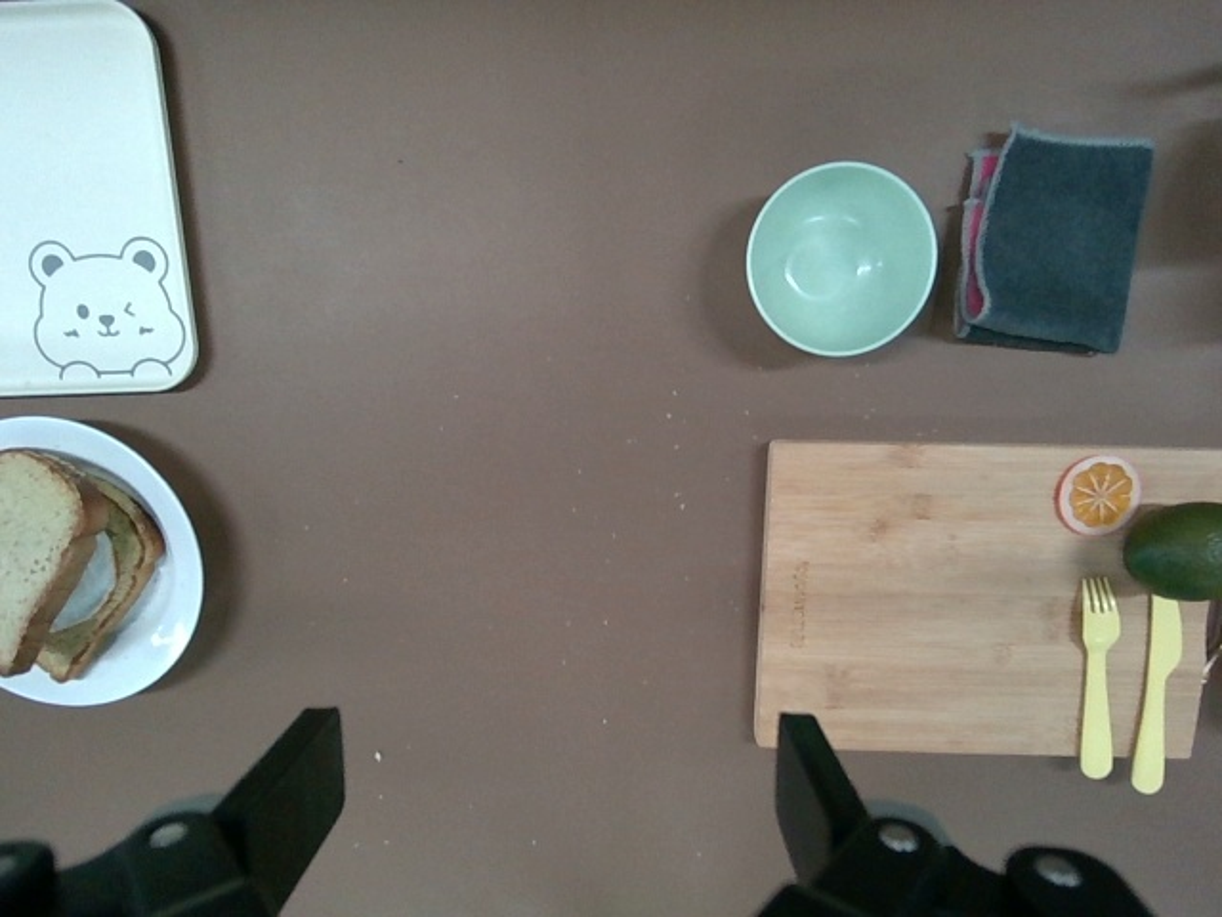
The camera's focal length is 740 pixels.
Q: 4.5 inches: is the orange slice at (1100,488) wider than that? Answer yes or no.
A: no
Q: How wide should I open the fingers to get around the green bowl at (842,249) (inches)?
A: 4.7 inches
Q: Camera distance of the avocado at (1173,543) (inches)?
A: 19.1 inches
